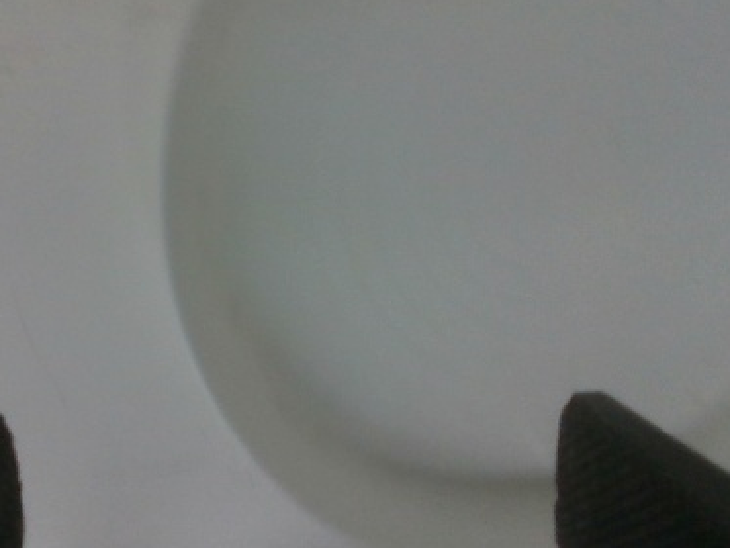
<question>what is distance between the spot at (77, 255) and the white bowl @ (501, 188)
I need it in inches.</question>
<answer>3.6 in.</answer>
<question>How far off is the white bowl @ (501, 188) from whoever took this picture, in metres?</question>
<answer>0.194 m.</answer>
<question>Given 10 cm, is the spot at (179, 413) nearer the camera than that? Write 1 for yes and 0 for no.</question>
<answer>0</answer>
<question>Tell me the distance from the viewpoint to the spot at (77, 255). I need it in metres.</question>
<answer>0.171 m.</answer>
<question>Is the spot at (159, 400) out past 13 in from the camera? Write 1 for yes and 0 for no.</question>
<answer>0</answer>
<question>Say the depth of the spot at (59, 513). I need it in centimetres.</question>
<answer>18.2 cm.</answer>
